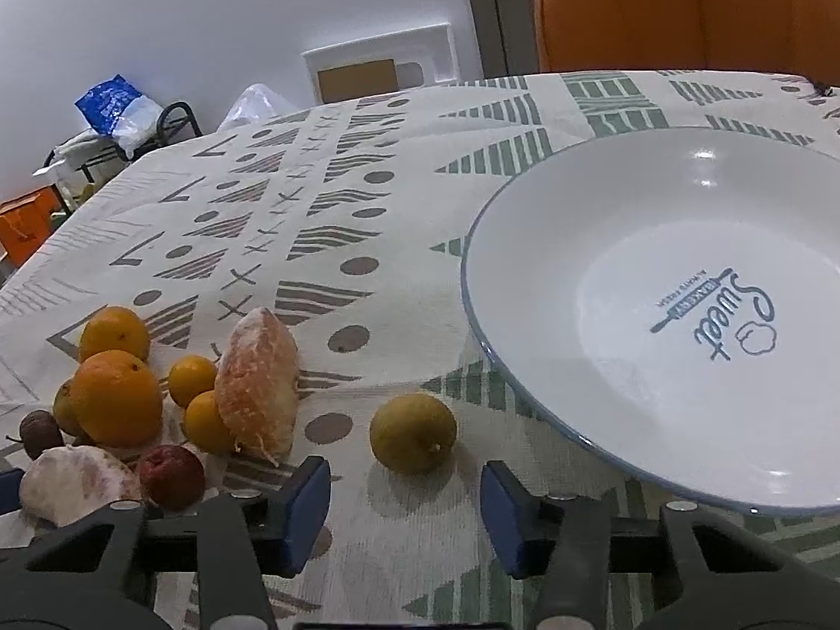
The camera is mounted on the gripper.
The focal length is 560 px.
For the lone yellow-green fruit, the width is 2.9 cm.
